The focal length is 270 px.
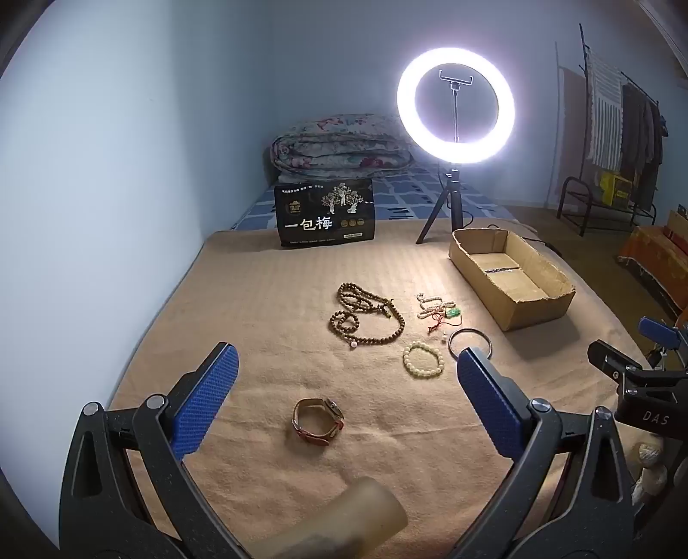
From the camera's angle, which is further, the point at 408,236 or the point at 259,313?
the point at 408,236

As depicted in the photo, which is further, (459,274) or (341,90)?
(341,90)

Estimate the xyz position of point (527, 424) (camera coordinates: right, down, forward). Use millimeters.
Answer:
(55, 46, 55)

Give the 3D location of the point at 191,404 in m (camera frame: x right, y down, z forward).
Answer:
(-0.051, 0.044, 0.069)

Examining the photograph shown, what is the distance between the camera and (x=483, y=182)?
1.731 metres

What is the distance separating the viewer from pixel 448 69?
39.0 centimetres

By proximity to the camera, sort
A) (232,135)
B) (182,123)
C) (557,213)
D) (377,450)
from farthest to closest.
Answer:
(557,213), (232,135), (182,123), (377,450)

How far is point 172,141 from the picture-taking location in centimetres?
47.1

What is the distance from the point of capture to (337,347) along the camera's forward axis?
14.53 inches

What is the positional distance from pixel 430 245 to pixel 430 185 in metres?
0.630

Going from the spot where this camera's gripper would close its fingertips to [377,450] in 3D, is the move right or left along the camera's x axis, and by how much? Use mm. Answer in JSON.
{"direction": "right", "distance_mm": 36}

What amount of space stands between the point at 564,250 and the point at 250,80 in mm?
1905

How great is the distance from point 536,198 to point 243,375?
2385mm

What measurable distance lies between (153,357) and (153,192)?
0.333 m

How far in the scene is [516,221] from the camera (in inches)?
29.78

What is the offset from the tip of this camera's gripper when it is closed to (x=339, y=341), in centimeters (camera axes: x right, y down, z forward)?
(-0.7, 6.8, 24.9)

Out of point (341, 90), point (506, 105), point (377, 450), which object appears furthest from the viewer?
point (341, 90)

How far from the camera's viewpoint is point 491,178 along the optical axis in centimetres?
170.8

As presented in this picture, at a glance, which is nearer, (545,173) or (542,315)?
(542,315)

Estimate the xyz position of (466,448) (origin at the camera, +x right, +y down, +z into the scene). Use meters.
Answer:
(0.134, 0.196, 0.223)

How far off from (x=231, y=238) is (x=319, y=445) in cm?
59.0

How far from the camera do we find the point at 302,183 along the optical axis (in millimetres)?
579

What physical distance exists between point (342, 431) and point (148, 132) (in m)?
0.635

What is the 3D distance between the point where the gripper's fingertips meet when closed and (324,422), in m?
0.201

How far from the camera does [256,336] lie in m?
0.390

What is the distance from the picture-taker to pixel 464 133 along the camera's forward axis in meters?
0.463

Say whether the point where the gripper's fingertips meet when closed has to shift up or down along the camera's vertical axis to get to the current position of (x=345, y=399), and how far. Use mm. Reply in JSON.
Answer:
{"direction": "down", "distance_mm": 122}
